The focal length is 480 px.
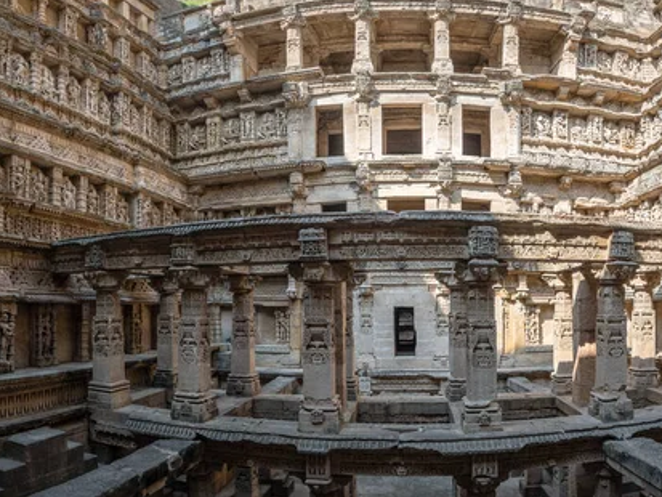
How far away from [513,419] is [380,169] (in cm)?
987

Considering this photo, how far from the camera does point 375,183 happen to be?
17.3 meters

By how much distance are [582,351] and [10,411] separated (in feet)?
40.4

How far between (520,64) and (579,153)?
4.26 m

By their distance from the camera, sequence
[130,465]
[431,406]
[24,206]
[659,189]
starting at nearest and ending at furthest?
1. [130,465]
2. [431,406]
3. [24,206]
4. [659,189]

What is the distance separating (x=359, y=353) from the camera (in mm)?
16519

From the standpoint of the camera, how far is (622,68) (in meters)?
18.5

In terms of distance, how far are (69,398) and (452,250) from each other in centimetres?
932

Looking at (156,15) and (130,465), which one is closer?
(130,465)

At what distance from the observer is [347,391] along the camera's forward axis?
11.0 meters

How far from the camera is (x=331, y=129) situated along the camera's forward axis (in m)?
20.4

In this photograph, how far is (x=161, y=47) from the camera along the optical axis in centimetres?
2098

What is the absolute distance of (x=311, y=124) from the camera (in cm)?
1819

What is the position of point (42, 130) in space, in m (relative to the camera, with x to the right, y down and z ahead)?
(-8.03, -3.26, 14.80)

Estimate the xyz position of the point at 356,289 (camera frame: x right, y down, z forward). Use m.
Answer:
(0.95, 1.46, 16.86)

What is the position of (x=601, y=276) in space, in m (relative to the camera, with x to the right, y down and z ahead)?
(5.37, 0.55, 8.92)

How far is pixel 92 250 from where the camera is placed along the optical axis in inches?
439

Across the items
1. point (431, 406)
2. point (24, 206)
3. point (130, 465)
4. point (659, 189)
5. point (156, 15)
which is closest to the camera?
point (130, 465)

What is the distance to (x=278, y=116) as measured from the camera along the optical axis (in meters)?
18.8

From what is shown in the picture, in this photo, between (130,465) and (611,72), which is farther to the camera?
(611,72)

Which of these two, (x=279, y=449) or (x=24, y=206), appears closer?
(x=279, y=449)

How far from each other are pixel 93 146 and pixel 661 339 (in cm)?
1914

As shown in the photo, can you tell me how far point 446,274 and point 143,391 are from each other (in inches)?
313
